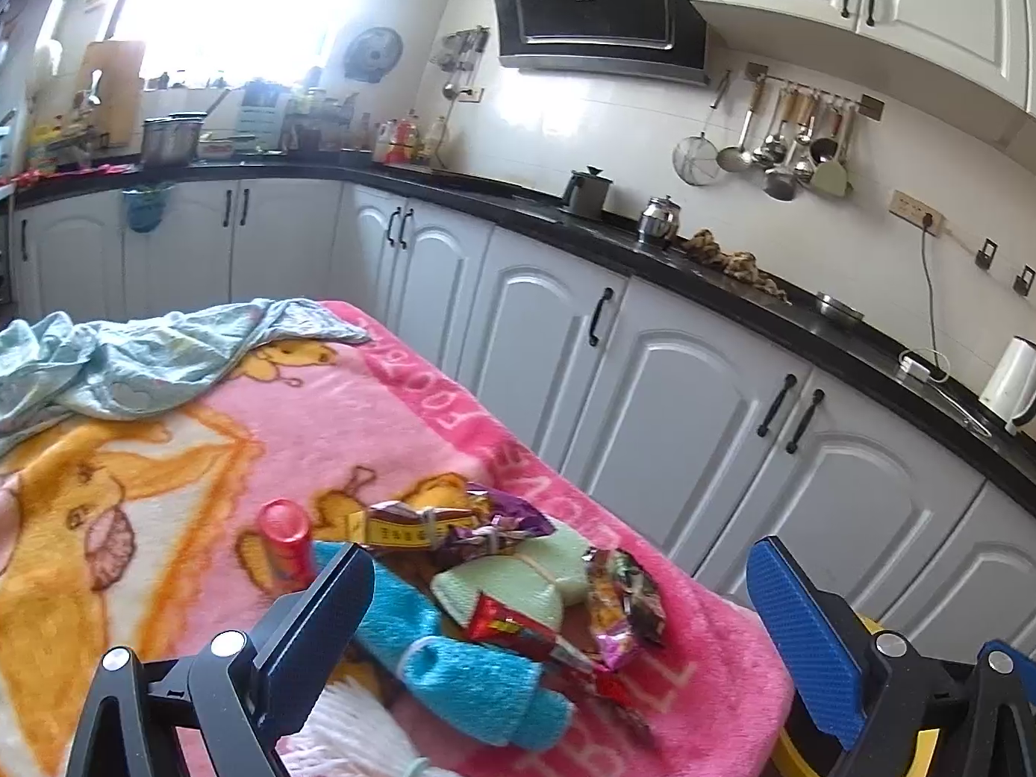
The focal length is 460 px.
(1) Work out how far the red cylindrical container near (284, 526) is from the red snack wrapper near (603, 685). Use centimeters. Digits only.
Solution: 19.5
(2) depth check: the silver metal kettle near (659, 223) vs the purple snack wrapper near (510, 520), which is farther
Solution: silver metal kettle
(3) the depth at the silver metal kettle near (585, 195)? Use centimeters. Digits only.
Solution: 133.8
